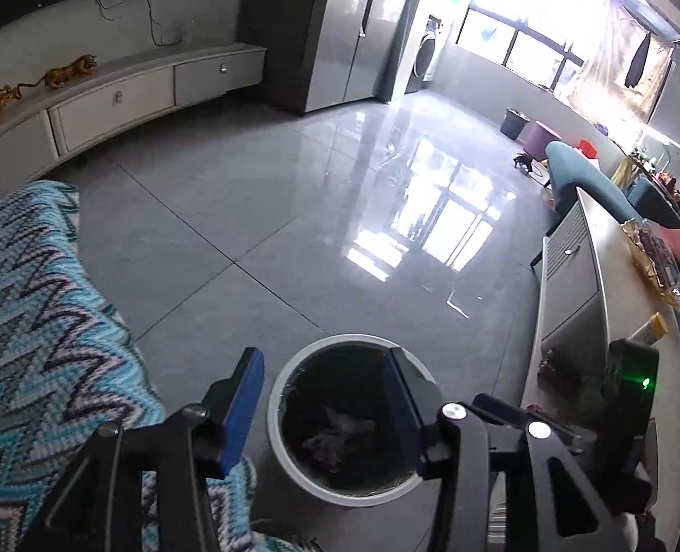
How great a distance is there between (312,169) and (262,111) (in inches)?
25.48

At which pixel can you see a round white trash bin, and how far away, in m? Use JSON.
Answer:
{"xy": [279, 416], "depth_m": 0.343}

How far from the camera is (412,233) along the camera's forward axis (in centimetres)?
106.5

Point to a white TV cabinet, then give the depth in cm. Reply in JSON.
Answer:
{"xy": [121, 100], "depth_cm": 84.1}

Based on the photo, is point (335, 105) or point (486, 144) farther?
point (486, 144)

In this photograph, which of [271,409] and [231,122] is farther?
[231,122]

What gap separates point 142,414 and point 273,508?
45.6 centimetres

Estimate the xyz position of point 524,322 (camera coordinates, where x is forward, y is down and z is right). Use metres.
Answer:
(0.918, 0.165, 0.652)

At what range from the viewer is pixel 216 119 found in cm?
132.7

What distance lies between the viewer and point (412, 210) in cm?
116.1

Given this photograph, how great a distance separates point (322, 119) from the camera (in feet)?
5.092

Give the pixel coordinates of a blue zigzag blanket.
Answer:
[17, 318]

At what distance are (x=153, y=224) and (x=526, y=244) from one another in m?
1.549

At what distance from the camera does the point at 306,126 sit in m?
1.444

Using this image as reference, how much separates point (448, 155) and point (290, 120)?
0.956m

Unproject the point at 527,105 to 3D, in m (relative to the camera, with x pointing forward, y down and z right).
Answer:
(2.437, -1.837, 2.065)

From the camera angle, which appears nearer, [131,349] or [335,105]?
[131,349]

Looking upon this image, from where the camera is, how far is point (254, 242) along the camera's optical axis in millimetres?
857

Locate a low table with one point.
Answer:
[624,297]

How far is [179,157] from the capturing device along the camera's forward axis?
3.459ft

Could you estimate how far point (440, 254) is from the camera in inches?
40.47
